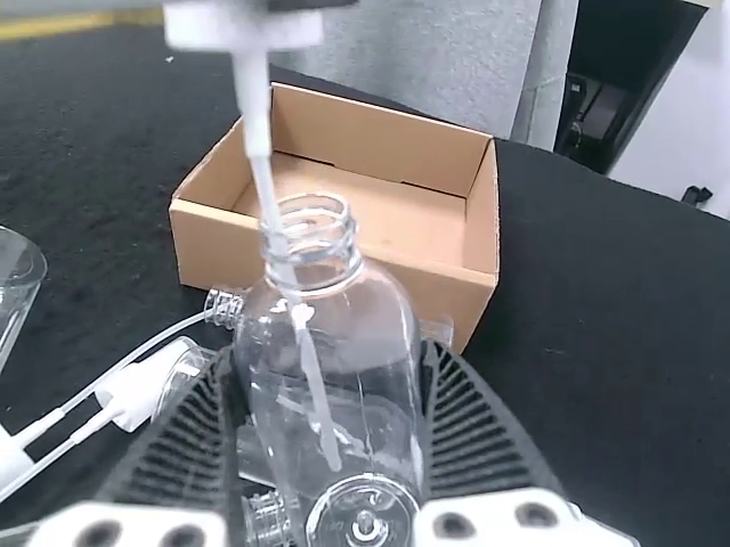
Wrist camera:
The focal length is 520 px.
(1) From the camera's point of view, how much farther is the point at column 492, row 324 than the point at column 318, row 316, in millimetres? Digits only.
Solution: 171
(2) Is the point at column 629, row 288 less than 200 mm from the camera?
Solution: nope
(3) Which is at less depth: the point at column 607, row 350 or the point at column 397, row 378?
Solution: point at column 397, row 378
